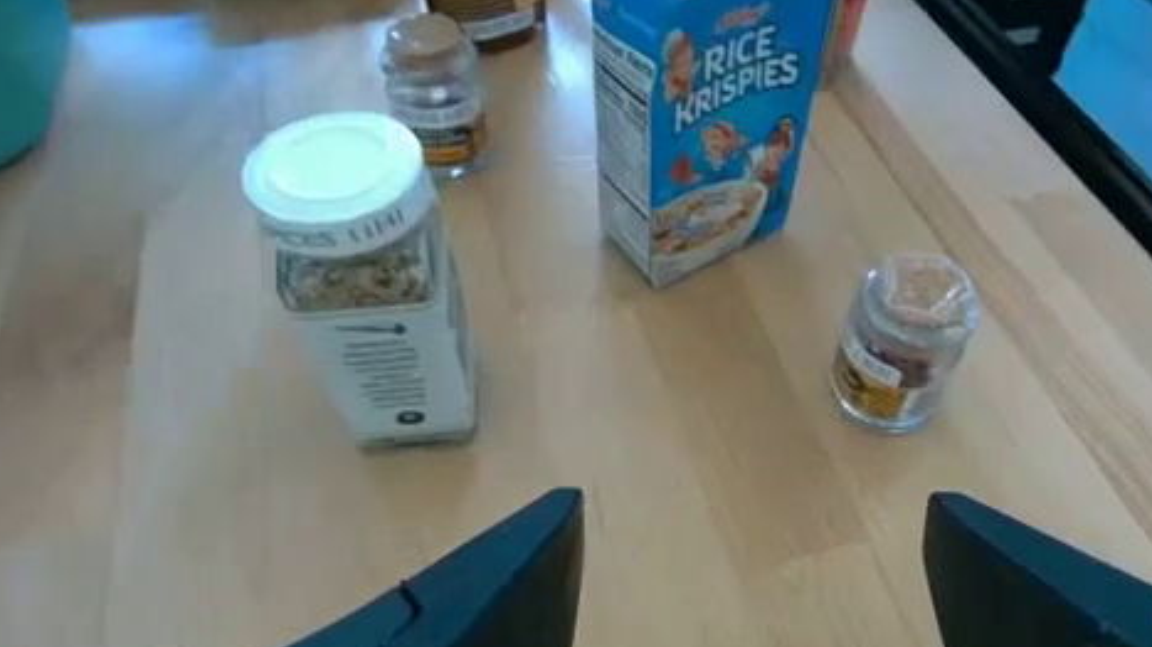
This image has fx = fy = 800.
Prompt: In standard image coordinates, is the x value of the white-capped jar near column 339, row 188 less than half the image width?
Response: yes

Prompt: To pan the camera from the small spice jar near column 913, row 307 toward the white-capped jar near column 339, row 188, which way should it not turn, left or right?
Response: right

